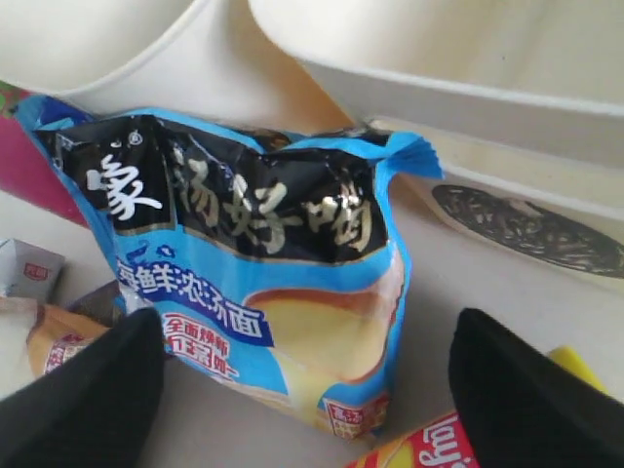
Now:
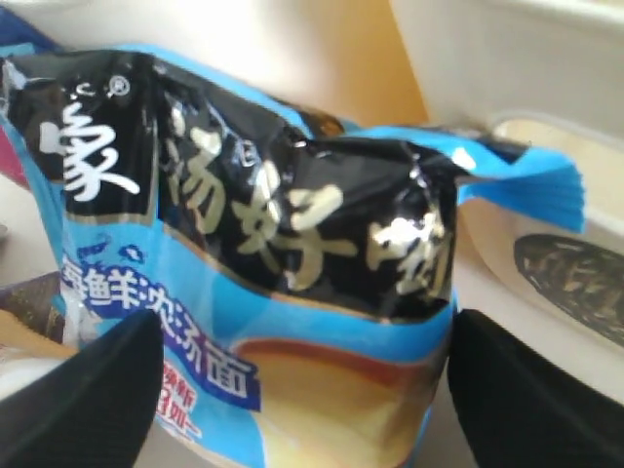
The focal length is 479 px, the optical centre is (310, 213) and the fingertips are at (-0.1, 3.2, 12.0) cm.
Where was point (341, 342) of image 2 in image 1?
[310, 284]
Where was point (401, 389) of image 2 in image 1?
[358, 311]
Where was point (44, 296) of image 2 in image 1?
[106, 301]
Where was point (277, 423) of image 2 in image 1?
[286, 352]
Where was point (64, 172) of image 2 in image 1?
[109, 201]
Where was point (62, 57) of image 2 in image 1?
[94, 125]
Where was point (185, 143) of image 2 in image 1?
[186, 169]
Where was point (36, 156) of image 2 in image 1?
[85, 193]
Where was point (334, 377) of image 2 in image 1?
[313, 309]
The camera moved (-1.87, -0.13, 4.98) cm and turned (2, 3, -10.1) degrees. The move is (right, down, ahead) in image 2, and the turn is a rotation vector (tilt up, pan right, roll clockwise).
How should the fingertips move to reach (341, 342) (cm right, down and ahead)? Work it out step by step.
Same point in image 1: (310, 284)
Lens distortion: small
Corrected for the turn = (310, 284) rotated by (-2, -3, 10.1) degrees = (271, 298)
Shift in x = 271 - 341 = -70 px
Pixels from centre = 271 - 310 = -39 px
Depth = (focal length * move right - pixels from centre * move ahead) / shift = (479 * (-1.87) - (-39) * 4.98) / (-70) = (-895.73 - (-194.22)) / (-70) = -701.51 / (-70) = 10.0 cm
Right of the camera = (x - centre x) * depth / focal length = (341 - 310) * 10.0 / 479 = 0.6 cm
Down from the camera = (y - centre y) * depth / focal length = (342 - 213) * 10.0 / 479 = 2.7 cm
From the fingertips = (right, down, depth) - fingertips = (0.6, 2.7, 10.0) - (-0.1, 3.2, 12.0) = (0.7, -0.5, -2.0) cm
Between the fingers? maybe
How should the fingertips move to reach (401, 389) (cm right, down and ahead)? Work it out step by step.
Same point in image 1: (358, 311)
Lens distortion: small
Corrected for the turn = (358, 311) rotated by (-2, -3, 10.1) degrees = (314, 333)
Shift in x = 314 - 401 = -87 px
Pixels from centre = 314 - 310 = 4 px
Depth = (focal length * move right - pixels from centre * move ahead) / shift = (479 * (-1.87) - 4 * 4.98) / (-87) = (-895.73 - 19.92) / (-87) = -915.65 / (-87) = 10.5 cm
Right of the camera = (x - centre x) * depth / focal length = (401 - 310) * 10.5 / 479 = 2.0 cm
Down from the camera = (y - centre y) * depth / focal length = (389 - 213) * 10.5 / 479 = 3.9 cm
From the fingertips = (right, down, depth) - fingertips = (2.0, 3.9, 10.5) - (-0.1, 3.2, 12.0) = (2.1, 0.7, -1.5) cm
Between the fingers? maybe
